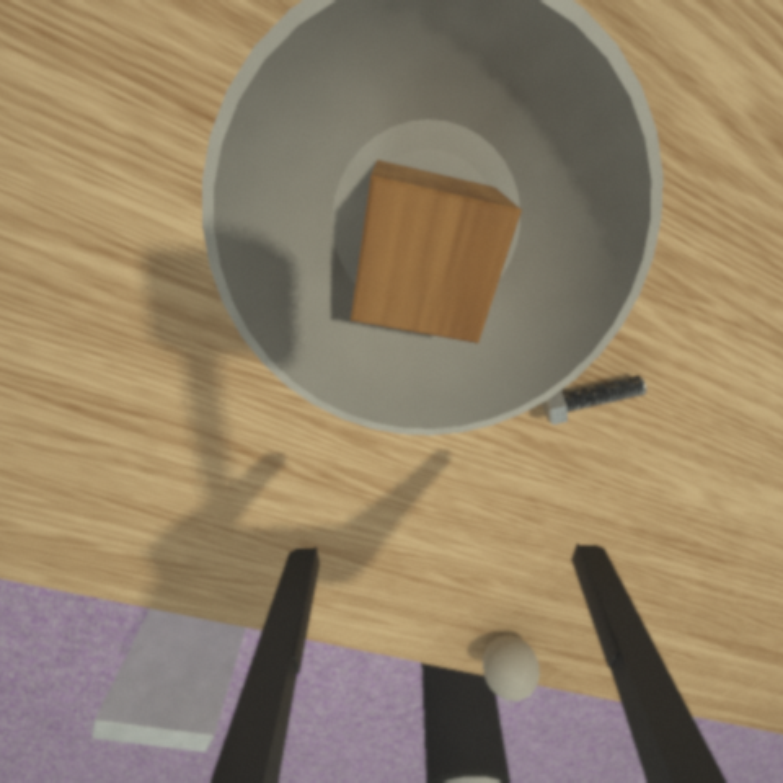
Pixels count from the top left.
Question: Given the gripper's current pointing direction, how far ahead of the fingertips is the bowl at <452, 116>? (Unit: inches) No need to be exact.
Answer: Roughly 3in.

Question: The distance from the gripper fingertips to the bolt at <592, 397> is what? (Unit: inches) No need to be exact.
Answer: Estimated at 4in.

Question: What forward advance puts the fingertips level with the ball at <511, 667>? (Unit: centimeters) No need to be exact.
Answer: The ball at <511, 667> is 5cm ahead.

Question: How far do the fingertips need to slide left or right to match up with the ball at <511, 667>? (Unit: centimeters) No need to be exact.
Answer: Best guess: 6cm to the right.

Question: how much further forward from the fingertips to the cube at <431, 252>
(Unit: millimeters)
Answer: Approximately 45mm.

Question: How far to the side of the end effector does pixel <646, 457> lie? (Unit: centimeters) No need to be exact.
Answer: I'd say 11cm to the right.

